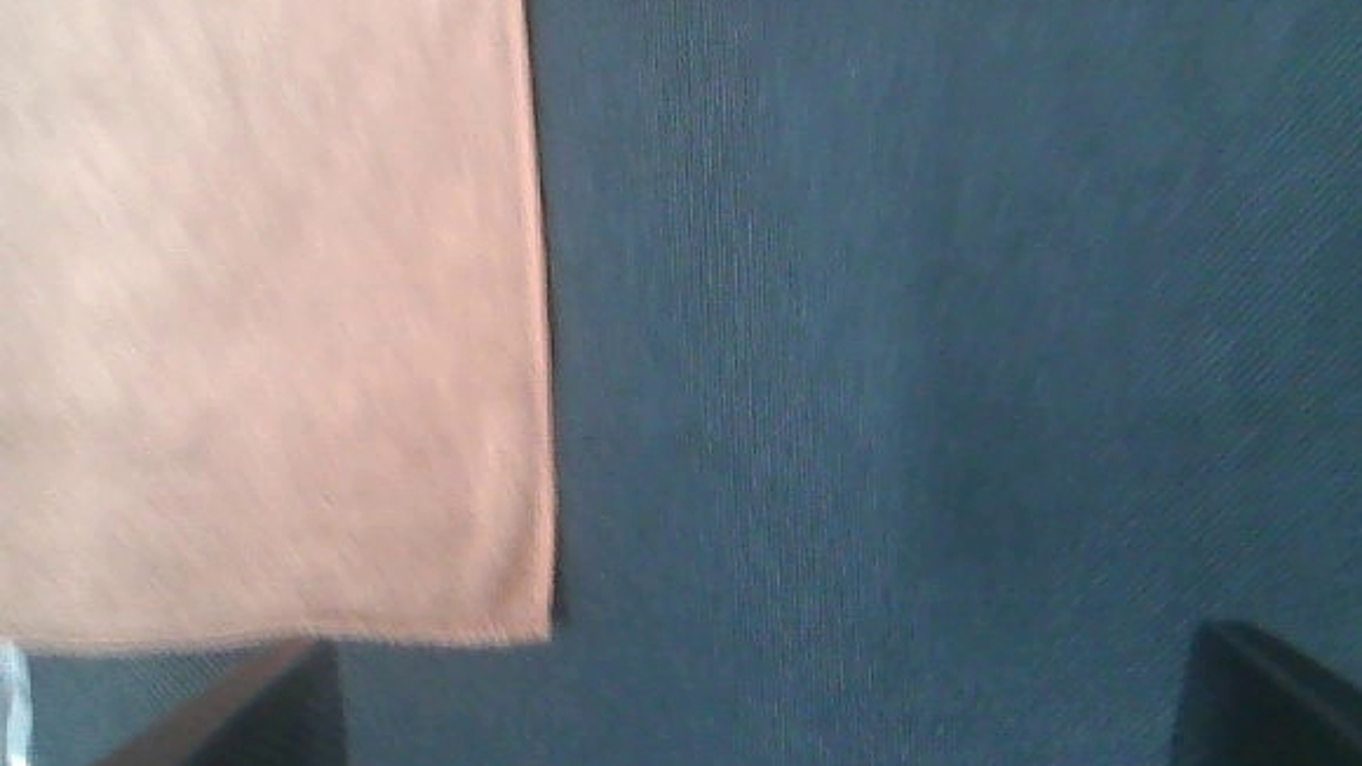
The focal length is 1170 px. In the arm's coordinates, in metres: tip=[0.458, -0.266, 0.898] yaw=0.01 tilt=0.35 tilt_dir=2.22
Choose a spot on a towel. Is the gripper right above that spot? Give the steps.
Towel: at (259, 269)
Spot straight below the gripper: (879, 496)
Offset right in the image ≈ -0.161 m
Offset up in the image ≈ 0.052 m
Image right, in the arm's axes = (cos(yaw), sin(yaw)) = (cos(0.01), sin(0.01)) = (1.000, 0.010)
Image up, in the arm's axes = (-sin(yaw), cos(yaw)) = (-0.010, 1.000)
Move = offset right × image right + offset up × image up = -0.161 × (1.000, 0.010) + 0.052 × (-0.010, 1.000) = (-0.162, 0.050) m
Goal = tip + move = (0.458, -0.266) + (-0.162, 0.050) = (0.296, -0.216) m
Distance to move = √((-0.162)² + 0.050²) = 0.170 m
Lined up (within 0.02 m)? 0.170 ≥ 0.02, so no
